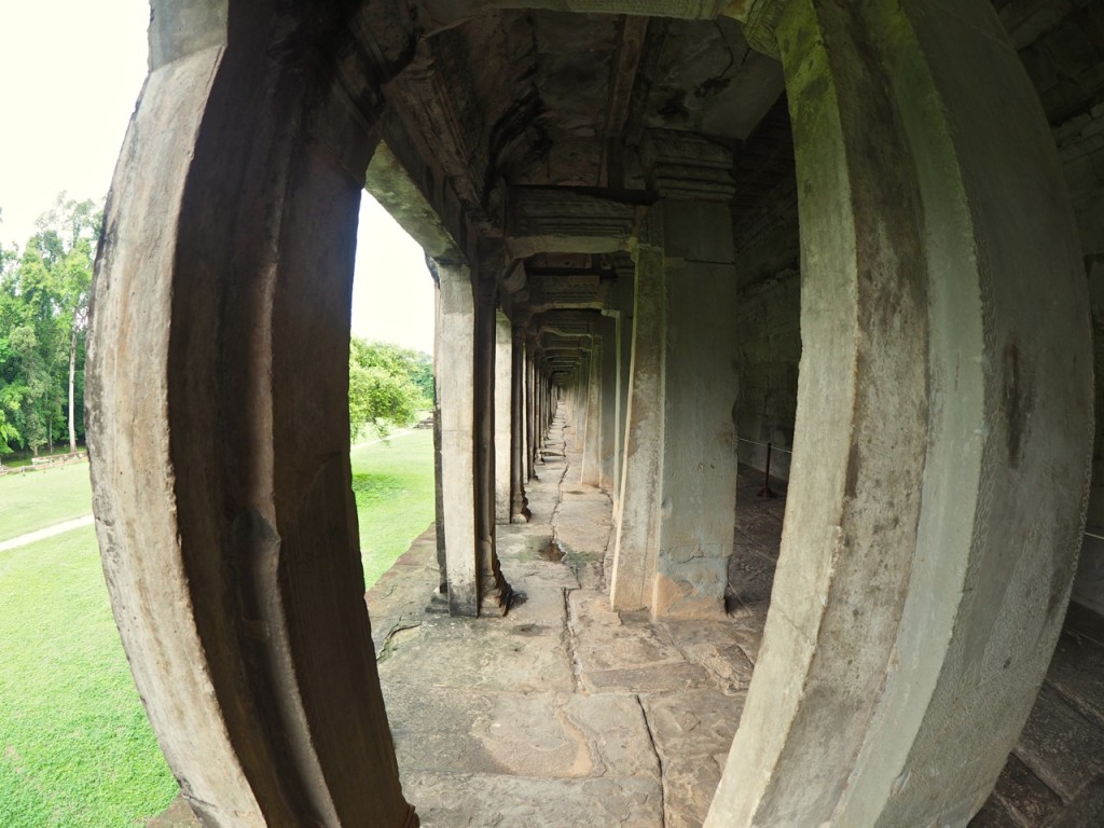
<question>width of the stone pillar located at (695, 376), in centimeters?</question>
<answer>It measures about 44.8 centimeters.</answer>
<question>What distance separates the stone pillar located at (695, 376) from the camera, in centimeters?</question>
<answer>383.4 centimeters, roughly.</answer>
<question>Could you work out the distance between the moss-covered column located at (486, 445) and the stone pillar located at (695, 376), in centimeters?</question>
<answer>I get 161.9 centimeters.</answer>
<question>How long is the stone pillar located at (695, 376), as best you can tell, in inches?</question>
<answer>I'd put the stone pillar located at (695, 376) at 119.3 inches.</answer>
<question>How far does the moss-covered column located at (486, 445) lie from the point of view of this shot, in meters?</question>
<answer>It's about 4.479 meters away.</answer>
